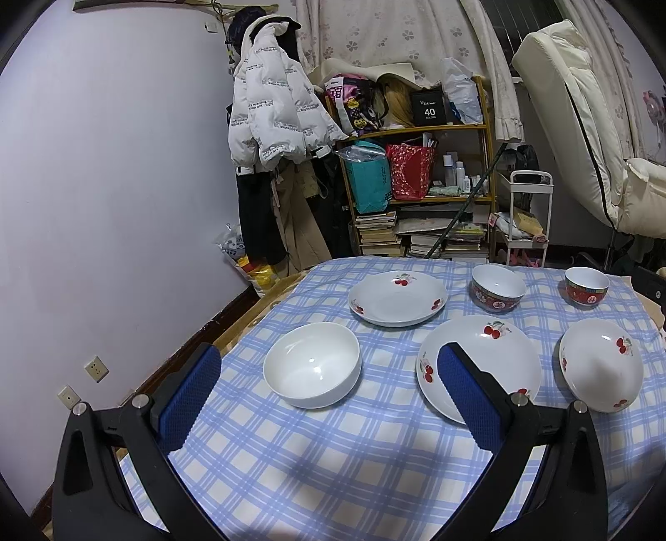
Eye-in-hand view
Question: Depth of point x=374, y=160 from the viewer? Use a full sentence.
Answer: From the lens, point x=374, y=160 is about 1.005 meters away.

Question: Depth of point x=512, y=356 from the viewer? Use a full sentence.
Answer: From the lens, point x=512, y=356 is about 0.302 meters away.

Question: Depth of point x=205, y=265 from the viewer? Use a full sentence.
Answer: From the lens, point x=205, y=265 is about 1.175 meters away.

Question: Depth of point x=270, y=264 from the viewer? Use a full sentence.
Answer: From the lens, point x=270, y=264 is about 1.225 meters away.

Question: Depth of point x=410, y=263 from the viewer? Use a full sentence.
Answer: From the lens, point x=410, y=263 is about 0.608 meters away.

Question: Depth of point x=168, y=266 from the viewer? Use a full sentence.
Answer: From the lens, point x=168, y=266 is about 1.004 meters away.

